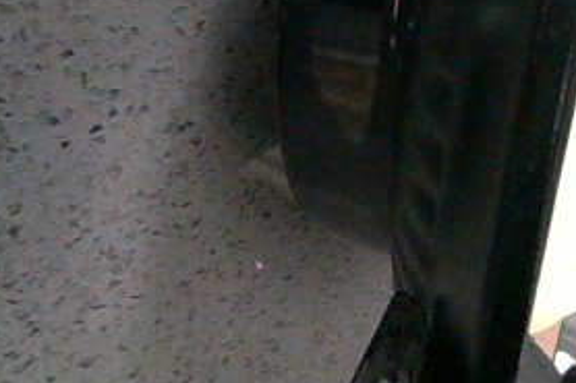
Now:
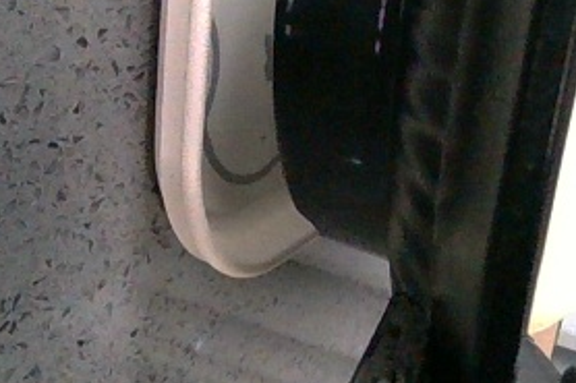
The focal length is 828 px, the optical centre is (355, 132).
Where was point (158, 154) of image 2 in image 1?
out of view
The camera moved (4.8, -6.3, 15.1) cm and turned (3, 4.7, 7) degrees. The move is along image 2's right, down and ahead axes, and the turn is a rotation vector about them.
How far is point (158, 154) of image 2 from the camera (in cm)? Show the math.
Same point in image 1: out of view, so can't triangulate
Depth ≈ 14.7 cm
